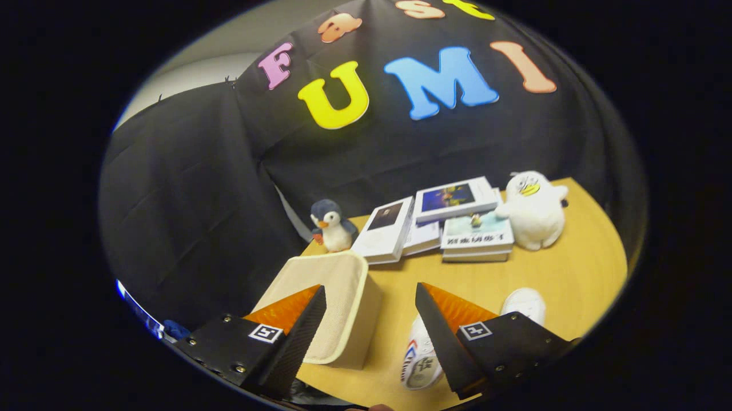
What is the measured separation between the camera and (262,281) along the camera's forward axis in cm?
93.7

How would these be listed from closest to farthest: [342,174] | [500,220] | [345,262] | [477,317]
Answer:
[477,317]
[345,262]
[500,220]
[342,174]

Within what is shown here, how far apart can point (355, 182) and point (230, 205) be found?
0.752 meters

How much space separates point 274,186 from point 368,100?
903mm

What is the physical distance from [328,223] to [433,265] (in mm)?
349

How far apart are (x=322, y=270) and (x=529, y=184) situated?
0.517 metres

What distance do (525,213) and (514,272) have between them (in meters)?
0.153

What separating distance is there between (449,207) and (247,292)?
3.747 ft

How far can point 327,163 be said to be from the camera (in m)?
0.880

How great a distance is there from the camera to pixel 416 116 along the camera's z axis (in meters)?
0.607

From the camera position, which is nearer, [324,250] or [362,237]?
[362,237]

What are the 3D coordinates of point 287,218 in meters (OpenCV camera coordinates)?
(-0.596, 0.043, 1.219)

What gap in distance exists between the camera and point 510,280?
0.987ft

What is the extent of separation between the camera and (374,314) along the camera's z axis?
1.151 ft

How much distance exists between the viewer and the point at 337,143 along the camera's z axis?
798mm

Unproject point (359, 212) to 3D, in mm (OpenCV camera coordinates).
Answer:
(-66, -5, 979)

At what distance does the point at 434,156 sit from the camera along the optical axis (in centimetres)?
67.5

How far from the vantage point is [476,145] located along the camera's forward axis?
0.583 metres

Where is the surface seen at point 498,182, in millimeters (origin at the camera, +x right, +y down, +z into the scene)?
(504, -141, 623)

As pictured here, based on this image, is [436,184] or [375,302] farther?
[436,184]

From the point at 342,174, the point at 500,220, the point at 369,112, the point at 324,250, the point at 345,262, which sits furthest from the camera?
the point at 342,174

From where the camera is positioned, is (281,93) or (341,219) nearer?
(341,219)

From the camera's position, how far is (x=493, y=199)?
430 mm
